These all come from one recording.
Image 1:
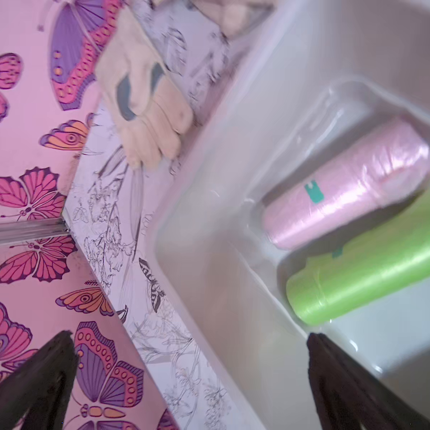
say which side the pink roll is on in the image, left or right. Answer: Right.
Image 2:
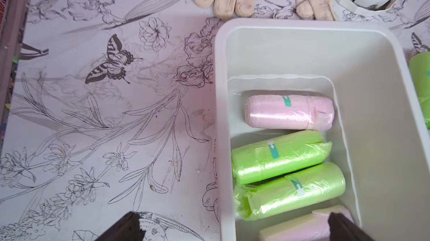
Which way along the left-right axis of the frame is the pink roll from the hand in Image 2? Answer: Right.
